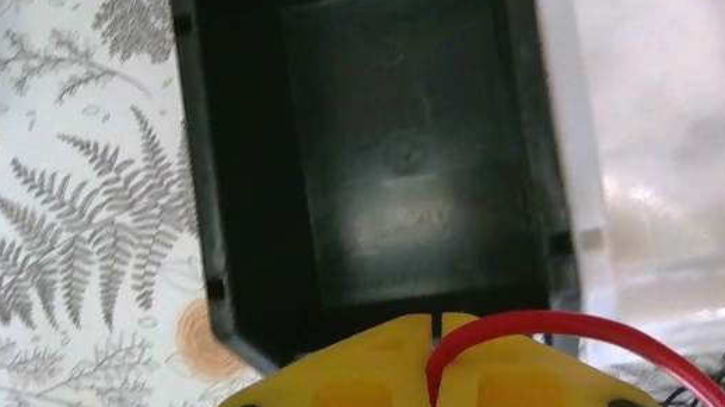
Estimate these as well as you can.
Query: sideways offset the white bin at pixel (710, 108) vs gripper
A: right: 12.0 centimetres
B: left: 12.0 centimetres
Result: A
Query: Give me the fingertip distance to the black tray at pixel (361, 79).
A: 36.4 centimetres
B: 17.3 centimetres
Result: B
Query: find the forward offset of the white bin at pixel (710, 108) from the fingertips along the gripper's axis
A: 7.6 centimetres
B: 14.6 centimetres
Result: B
